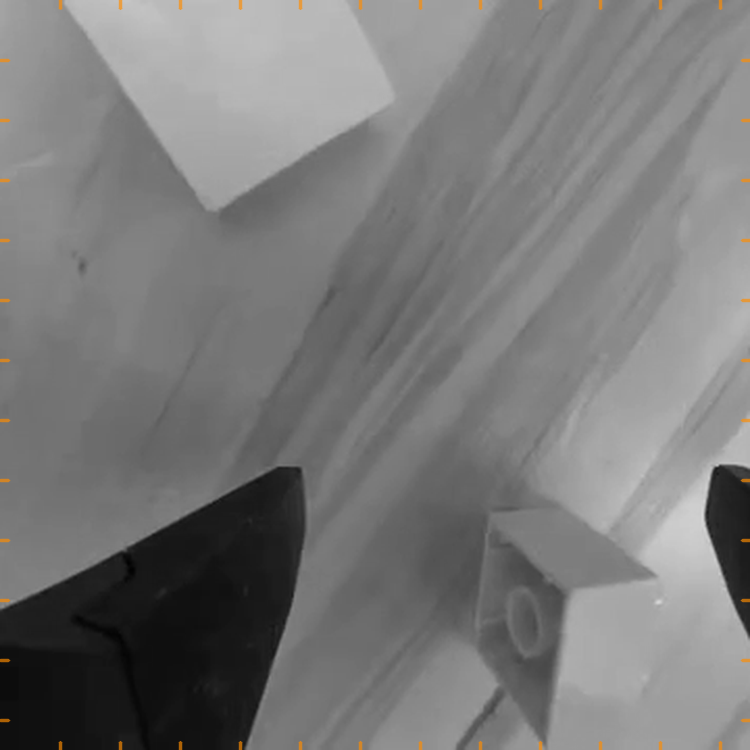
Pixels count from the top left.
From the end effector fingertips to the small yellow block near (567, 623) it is 1.0 in.
